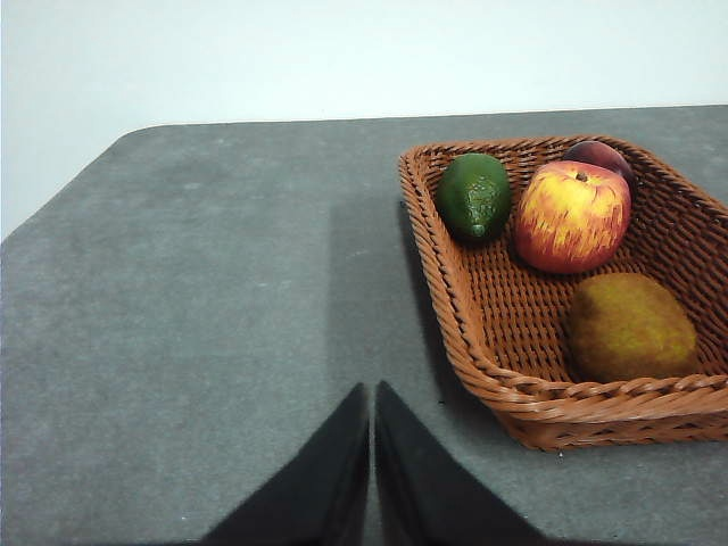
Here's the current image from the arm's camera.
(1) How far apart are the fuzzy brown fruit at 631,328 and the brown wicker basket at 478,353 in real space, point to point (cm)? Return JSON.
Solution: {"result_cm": 8.3}
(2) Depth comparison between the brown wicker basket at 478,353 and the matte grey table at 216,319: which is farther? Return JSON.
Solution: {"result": "matte grey table"}
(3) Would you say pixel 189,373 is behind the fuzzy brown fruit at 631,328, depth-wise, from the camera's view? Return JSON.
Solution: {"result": true}
